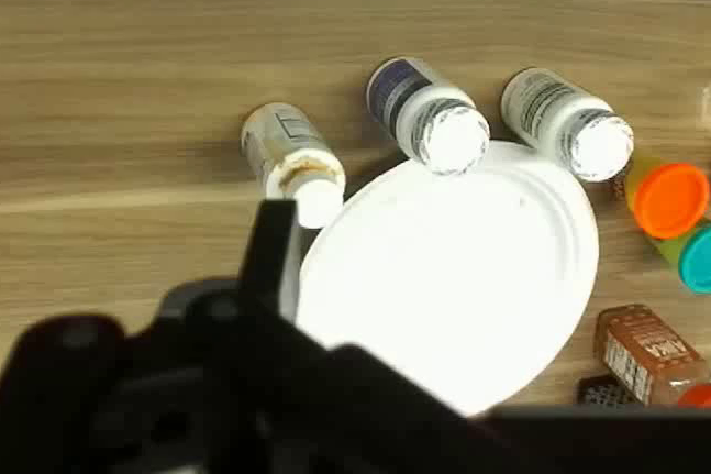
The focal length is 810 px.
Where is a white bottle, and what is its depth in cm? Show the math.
Pixel: (296, 164)
Edges: (262, 188), (324, 142)
Apparent size = sqrt((324 - 262)^2 + (188 - 142)^2) = 77 px
Actual size ≈ 3.9 cm
Depth = focal length * actual size / apparent size = 810 * 3.9 / 77 = 41.0 cm
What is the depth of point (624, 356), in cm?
58.0
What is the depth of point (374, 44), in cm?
47.8
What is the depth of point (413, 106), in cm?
42.8
